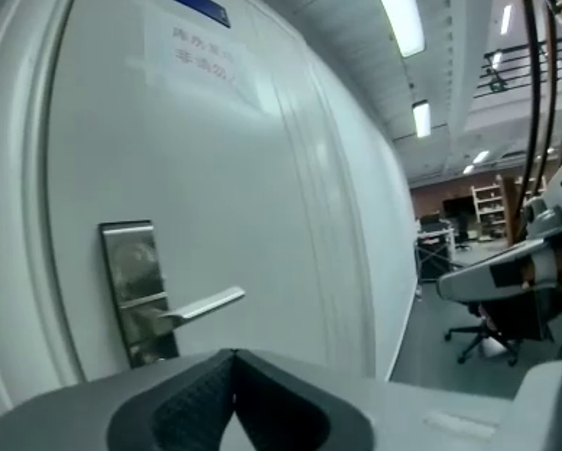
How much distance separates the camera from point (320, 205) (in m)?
0.667

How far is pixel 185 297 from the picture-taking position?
271 millimetres

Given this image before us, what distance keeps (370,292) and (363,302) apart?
58mm

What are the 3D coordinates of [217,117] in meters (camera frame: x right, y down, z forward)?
(-0.117, -0.214, 0.399)

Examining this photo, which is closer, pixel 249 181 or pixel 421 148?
pixel 249 181

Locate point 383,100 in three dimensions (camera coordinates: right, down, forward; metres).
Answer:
(1.245, -1.475, 2.420)

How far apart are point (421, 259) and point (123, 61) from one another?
3.527 m

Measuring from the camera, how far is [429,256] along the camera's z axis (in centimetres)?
283.5

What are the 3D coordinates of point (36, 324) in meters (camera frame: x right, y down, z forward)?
(-0.240, 0.095, 0.120)

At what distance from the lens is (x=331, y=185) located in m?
0.774

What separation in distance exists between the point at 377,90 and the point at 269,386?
285.1 centimetres

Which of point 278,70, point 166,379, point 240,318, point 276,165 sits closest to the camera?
point 166,379

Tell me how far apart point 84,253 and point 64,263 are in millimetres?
25

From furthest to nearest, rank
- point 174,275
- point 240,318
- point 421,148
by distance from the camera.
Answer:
point 421,148 > point 240,318 > point 174,275

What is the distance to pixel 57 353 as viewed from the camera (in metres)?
0.129

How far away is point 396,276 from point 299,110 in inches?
54.10

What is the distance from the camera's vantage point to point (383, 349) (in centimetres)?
106.7

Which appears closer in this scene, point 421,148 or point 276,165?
point 276,165

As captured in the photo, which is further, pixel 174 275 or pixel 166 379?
pixel 174 275

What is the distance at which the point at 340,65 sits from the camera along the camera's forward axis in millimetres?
1694

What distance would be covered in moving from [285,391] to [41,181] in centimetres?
29.9

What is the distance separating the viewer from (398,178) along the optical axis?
2.764m

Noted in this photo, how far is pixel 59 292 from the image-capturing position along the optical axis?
150 mm
